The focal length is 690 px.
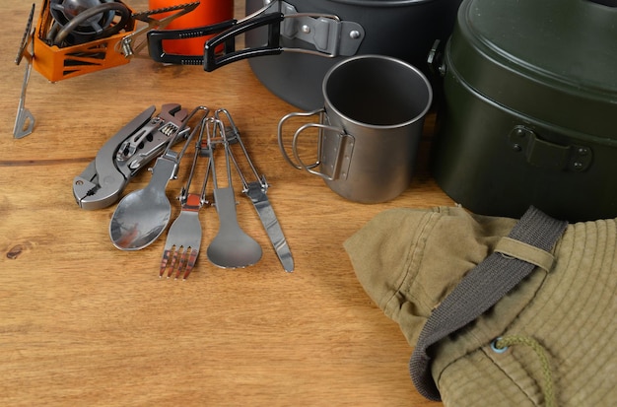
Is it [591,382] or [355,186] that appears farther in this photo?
[355,186]

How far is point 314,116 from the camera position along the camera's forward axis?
77 centimetres

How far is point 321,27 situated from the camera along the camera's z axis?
65 cm

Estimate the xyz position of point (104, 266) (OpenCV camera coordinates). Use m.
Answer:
(-0.18, 0.06, 0.61)

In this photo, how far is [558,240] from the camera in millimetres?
565

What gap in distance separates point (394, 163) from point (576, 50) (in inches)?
7.1

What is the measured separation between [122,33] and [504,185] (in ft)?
1.35

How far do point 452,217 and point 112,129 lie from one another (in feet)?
1.20

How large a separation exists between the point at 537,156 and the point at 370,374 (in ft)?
0.74

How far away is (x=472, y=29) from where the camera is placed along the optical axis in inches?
23.0

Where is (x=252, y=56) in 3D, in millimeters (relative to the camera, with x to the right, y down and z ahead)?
(-55, -145, 684)

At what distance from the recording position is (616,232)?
55 centimetres

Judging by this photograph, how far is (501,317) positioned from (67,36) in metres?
0.50

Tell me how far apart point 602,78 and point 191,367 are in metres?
0.39

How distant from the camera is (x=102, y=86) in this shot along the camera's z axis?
0.77 metres

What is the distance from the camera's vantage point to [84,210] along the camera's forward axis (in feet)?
2.13

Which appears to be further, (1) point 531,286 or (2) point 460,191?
(2) point 460,191

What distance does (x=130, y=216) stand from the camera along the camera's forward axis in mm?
639

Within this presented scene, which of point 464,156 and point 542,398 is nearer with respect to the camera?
point 542,398

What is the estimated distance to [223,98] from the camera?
77cm

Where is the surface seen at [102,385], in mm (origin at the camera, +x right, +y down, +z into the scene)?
(-157, 140, 531)
